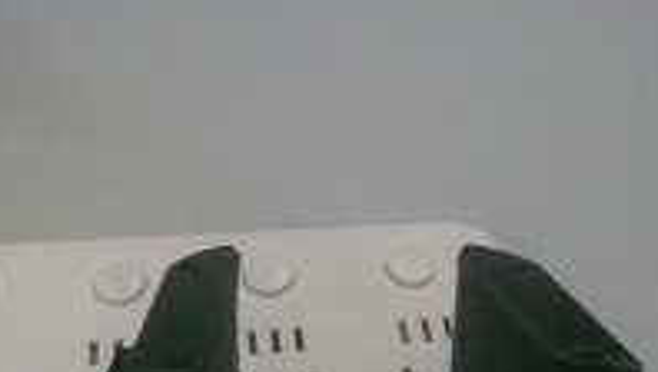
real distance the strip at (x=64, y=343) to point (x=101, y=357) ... 1.1 cm
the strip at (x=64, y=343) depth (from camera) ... 18.5 cm
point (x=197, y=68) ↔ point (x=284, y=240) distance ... 13.1 cm
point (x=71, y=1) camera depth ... 34.3 cm
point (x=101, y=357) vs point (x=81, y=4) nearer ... Point (x=101, y=357)
